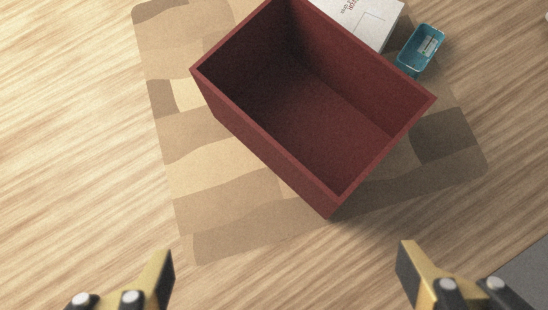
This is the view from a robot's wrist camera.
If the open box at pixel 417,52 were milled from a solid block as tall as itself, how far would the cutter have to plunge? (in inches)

1.1

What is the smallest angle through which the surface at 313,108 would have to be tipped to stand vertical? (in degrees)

90

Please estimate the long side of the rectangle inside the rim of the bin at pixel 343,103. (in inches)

7.7

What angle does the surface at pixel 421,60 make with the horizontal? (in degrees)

0

